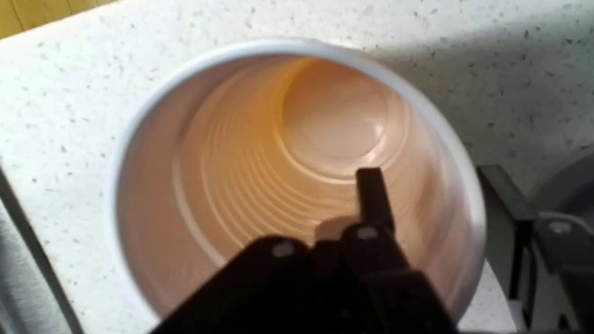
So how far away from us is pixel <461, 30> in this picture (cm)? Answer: I'd estimate 23.0 cm.
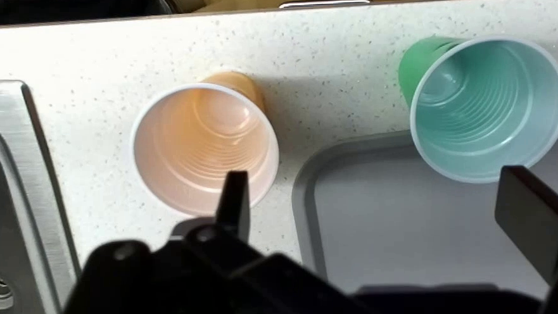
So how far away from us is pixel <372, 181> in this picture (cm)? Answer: I'd estimate 41.3 cm.
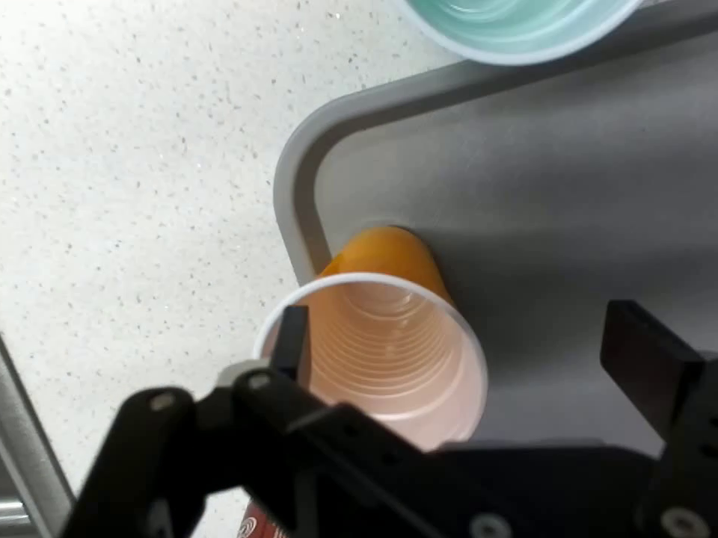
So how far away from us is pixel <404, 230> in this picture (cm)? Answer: I'd estimate 30.7 cm.
